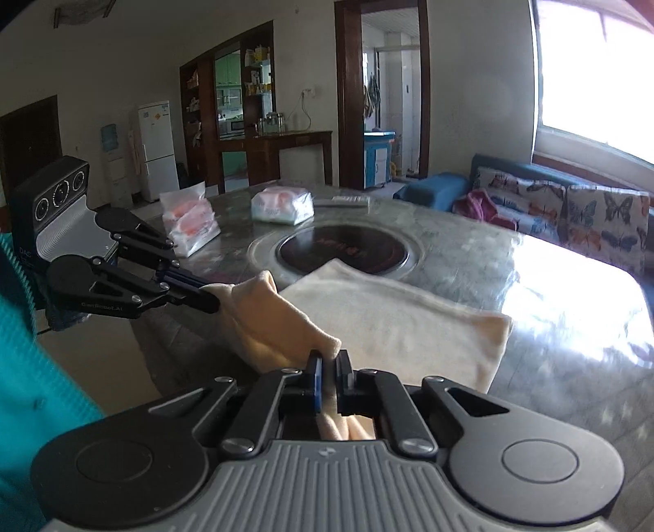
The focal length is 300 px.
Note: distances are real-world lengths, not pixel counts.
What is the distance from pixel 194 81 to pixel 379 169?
126.99 inches

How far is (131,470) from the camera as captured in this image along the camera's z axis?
40mm

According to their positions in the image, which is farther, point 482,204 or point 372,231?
point 482,204

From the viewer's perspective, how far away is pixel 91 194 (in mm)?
3408

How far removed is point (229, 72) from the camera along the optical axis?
3.792 metres

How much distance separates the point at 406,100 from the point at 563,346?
4.600 meters

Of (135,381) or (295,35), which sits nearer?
(135,381)

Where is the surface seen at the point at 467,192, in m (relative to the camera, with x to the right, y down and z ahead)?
(0.915, -0.593, 1.781)

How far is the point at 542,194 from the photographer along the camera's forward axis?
4.752 feet

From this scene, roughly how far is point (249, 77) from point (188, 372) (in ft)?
12.547

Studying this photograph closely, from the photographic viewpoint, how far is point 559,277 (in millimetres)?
444

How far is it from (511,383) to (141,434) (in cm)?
32.5

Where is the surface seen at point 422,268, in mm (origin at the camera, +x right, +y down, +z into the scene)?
(154, -24, 479)

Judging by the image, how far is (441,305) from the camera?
1.263 feet

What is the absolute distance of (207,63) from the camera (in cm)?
338.1

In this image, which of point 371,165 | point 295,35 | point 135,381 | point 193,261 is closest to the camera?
point 135,381

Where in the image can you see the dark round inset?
(343, 250)

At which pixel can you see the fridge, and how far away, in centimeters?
(157, 147), 358.4 centimeters

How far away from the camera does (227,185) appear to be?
12.985 ft
